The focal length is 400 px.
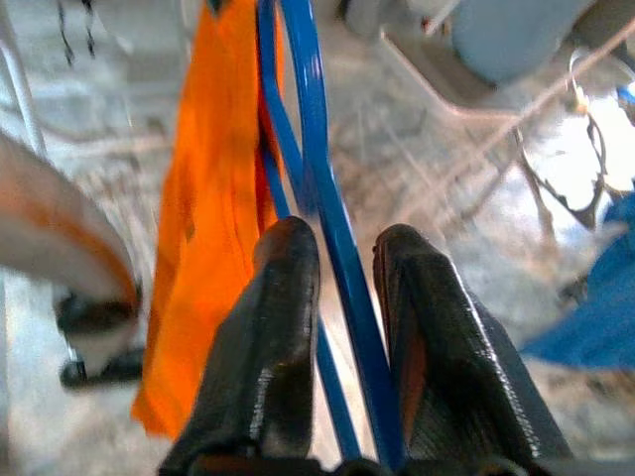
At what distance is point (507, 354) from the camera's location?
62 millimetres

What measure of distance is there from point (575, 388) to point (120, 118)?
4.693 ft

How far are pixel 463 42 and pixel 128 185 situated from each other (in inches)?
36.88

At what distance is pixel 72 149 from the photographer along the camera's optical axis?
3.474 ft

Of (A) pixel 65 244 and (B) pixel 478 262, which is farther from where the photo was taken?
(B) pixel 478 262

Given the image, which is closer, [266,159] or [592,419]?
[266,159]

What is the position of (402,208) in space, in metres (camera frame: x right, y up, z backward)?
(0.259, 0.071, -1.229)

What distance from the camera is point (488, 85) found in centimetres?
100.3

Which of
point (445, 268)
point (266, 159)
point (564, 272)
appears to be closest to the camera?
point (445, 268)

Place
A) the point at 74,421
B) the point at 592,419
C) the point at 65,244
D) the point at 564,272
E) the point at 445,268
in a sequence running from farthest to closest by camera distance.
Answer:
the point at 564,272, the point at 592,419, the point at 74,421, the point at 65,244, the point at 445,268

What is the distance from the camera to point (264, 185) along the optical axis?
0.151 m

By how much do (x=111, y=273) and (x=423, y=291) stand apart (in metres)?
0.451

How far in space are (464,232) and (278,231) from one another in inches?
48.80

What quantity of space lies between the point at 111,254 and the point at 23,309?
53.0cm

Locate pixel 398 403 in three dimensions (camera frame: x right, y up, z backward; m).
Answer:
(0.015, -0.032, -0.075)

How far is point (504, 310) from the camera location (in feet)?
3.587

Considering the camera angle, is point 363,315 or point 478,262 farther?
point 478,262

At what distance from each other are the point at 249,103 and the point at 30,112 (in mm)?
942

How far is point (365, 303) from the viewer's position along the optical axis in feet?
0.285

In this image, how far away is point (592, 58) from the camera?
876mm

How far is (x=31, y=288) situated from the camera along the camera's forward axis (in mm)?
823

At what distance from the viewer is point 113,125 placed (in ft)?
3.766

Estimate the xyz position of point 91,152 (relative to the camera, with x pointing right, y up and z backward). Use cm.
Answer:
(-60.1, 21.3, -107.0)
